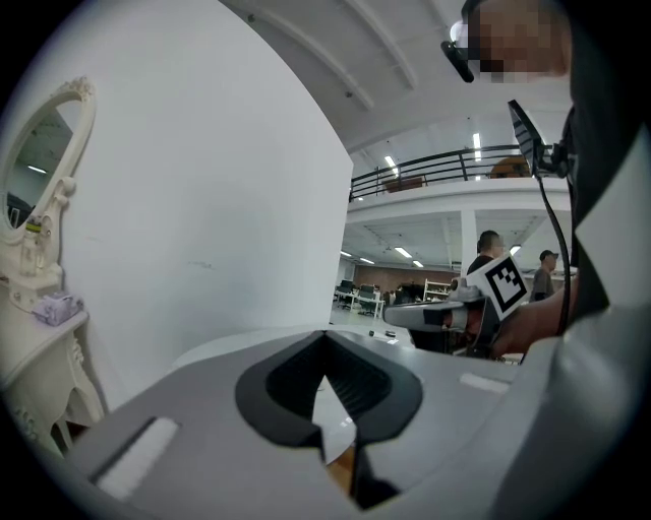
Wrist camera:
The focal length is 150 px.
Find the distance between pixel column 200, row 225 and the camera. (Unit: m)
The depth is 0.496 m.
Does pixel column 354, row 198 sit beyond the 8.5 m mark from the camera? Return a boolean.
false
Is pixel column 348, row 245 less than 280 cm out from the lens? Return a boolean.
false
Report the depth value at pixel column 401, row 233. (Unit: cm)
The camera is 387.6 cm from pixel column 401, row 233.
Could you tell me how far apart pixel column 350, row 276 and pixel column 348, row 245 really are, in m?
Around 1.691 m.
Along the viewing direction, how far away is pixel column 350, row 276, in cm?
I'd say 653.7 cm.
